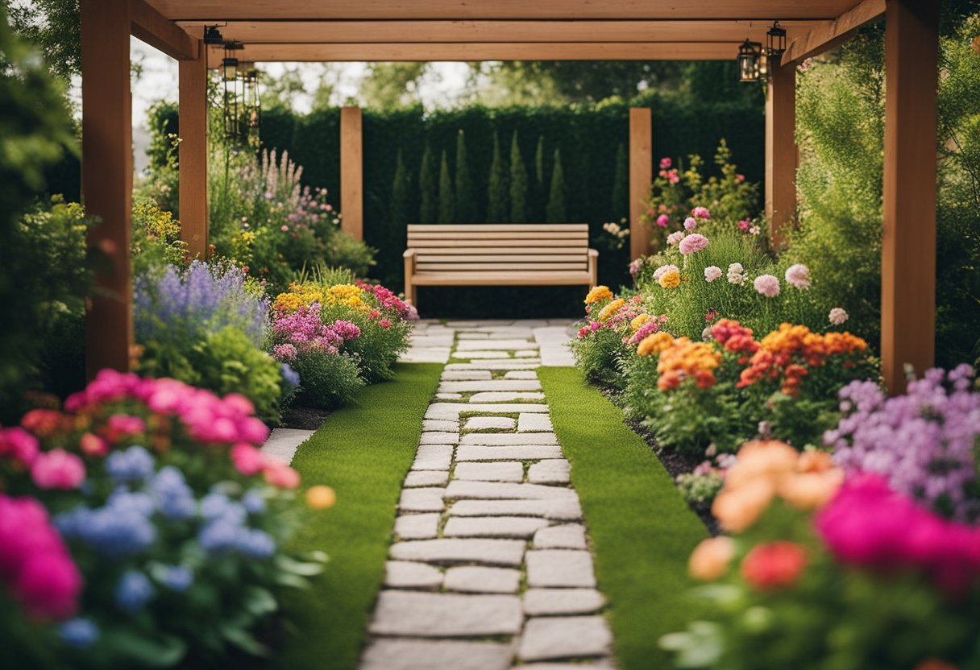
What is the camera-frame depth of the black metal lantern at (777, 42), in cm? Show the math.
Edges: (775, 20), (773, 58)
True size across the line of sight: about 26.6 cm
Size in the image = sqrt((775 - 773)^2 + (58 - 20)^2) = 38 px
Focal length: about 1130 px
Distance from the camera = focal length * true size / size in the image = 1130 * 26.6 / 38 = 791.0 cm
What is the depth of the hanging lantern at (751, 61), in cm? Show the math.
Edges: (748, 39), (748, 82)
True size across the line of sight: about 30.7 cm
Size in the image = 82 - 39 = 43 px
Distance from the camera = focal length * true size / size in the image = 1130 * 30.7 / 43 = 806.8 cm
